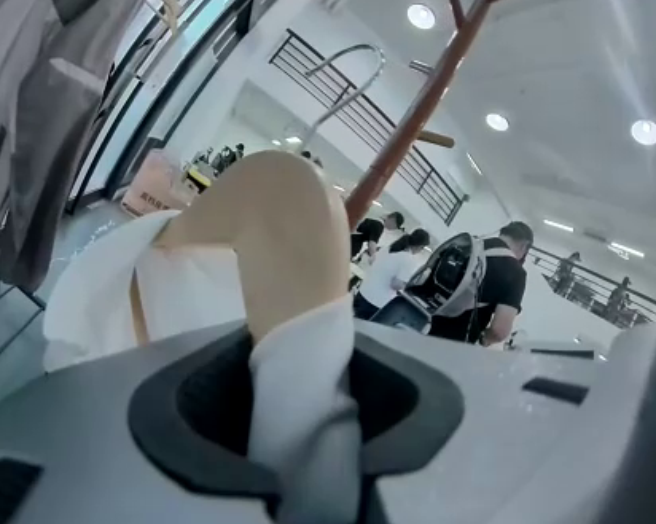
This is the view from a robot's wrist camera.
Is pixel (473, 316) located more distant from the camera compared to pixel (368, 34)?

Nope.

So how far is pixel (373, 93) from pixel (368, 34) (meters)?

1.29 m.

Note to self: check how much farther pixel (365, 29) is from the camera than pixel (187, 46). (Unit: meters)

2.28 m.

